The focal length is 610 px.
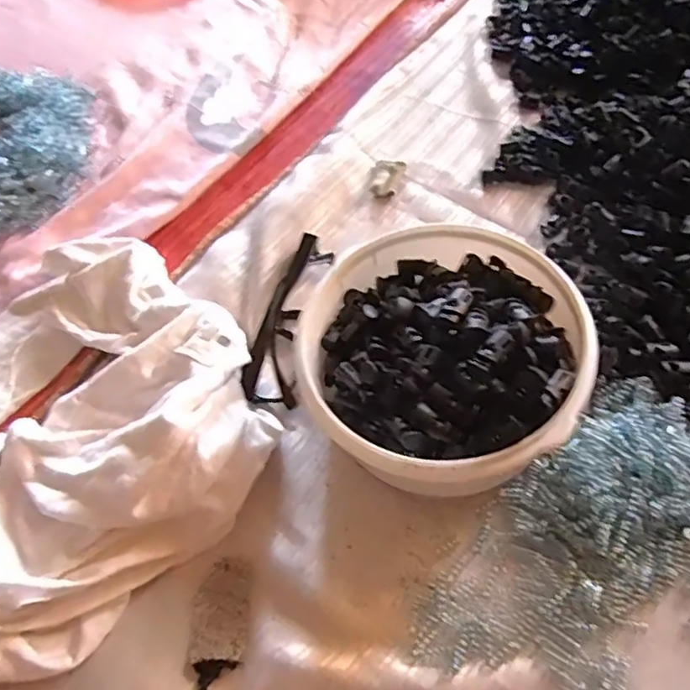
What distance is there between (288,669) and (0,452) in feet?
0.762

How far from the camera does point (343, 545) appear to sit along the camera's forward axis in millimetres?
357

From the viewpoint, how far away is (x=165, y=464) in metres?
0.334

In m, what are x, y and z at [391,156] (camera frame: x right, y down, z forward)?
(0.041, -0.166, 0.526)

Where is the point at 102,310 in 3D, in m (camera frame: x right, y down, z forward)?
(-0.173, -0.026, 0.452)

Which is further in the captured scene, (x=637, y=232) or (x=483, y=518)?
(x=637, y=232)

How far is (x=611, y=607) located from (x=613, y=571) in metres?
0.018

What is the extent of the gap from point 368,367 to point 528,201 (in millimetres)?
234

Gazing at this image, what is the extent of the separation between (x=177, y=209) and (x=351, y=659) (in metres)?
0.373

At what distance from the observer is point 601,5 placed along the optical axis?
0.533 metres

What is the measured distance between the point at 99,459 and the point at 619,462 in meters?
0.293

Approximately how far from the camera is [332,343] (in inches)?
14.69

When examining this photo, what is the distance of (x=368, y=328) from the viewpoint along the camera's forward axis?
1.160ft

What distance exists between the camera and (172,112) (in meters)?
0.601

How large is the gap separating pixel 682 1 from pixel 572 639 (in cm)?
51.2

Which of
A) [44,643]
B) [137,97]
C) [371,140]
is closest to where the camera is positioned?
[44,643]

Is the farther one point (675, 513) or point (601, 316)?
point (601, 316)

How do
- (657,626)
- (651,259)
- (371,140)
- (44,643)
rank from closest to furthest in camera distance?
1. (657,626)
2. (44,643)
3. (651,259)
4. (371,140)

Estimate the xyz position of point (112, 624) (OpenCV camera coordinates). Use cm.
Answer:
(-12.6, 15.3, 35.1)

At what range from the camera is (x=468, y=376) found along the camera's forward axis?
311mm

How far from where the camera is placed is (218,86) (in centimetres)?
62.0

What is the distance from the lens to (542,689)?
304mm
